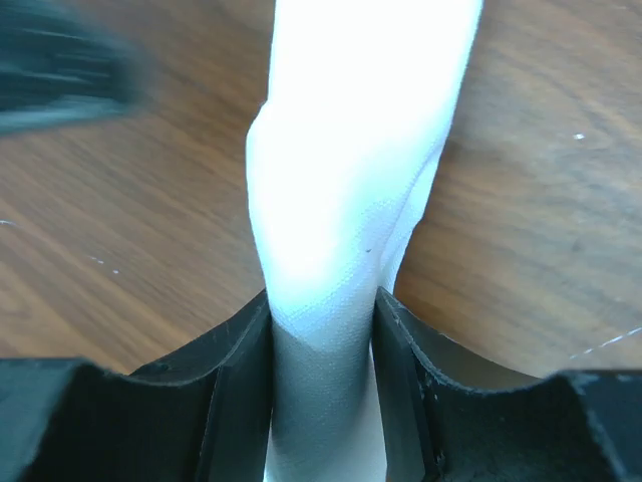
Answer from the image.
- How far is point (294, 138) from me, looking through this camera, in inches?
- 4.3 in
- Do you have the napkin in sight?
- Yep
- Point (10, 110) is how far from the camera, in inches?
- 2.9 in
